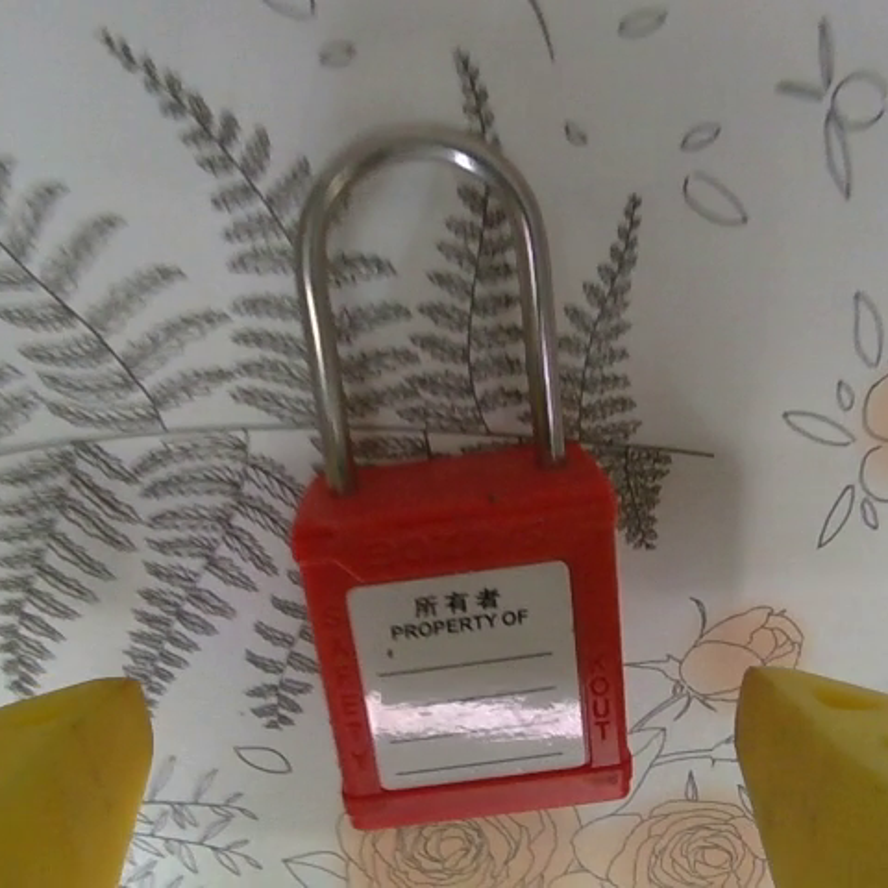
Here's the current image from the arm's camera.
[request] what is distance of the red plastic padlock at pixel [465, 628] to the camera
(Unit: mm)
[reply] 90 millimeters
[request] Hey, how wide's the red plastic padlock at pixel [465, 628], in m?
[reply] 0.037 meters
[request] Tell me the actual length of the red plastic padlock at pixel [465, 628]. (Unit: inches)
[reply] 3.6 inches
